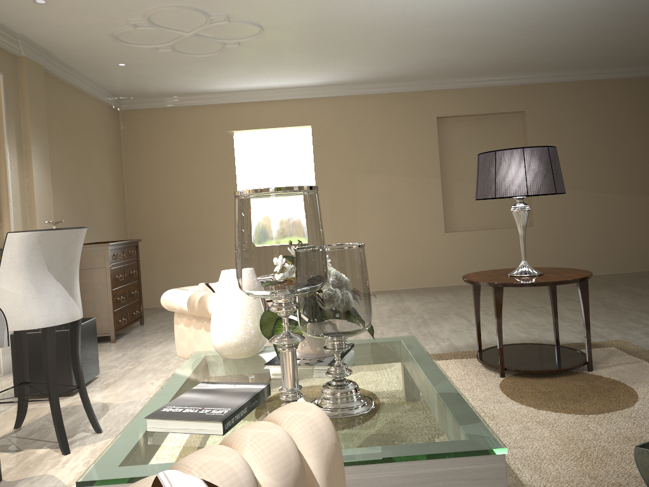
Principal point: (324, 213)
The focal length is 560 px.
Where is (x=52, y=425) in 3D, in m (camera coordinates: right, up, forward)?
(-1.30, -1.02, 2.69)

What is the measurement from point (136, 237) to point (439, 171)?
3.54m

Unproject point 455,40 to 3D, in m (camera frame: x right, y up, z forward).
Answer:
(1.16, 1.53, 4.97)

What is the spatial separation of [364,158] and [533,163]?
362 centimetres

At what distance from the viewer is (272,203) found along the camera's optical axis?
1.43m

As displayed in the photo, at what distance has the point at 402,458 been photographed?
2.79m

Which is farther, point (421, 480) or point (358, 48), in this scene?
point (358, 48)

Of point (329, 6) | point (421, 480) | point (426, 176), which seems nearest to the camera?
point (421, 480)

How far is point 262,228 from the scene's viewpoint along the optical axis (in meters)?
1.43

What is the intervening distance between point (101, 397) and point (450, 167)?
4.70 meters

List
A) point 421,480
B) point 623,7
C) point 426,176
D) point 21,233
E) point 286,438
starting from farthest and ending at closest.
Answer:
point 426,176 > point 623,7 > point 21,233 > point 421,480 > point 286,438

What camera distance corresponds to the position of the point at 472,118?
6.59 meters

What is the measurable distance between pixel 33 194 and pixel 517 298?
167 inches

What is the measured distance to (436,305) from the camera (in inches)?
205

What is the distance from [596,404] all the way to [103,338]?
3834 millimetres

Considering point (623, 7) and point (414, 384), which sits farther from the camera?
point (414, 384)

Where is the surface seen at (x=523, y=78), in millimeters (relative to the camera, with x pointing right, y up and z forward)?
(2277, 1547, 6432)

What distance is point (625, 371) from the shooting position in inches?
112

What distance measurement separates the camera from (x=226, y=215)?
640 cm

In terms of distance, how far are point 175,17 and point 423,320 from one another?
2.98 m

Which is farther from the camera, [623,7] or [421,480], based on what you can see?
[623,7]

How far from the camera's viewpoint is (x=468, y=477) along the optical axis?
4.53 ft

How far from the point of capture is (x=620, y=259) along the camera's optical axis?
6.47 m
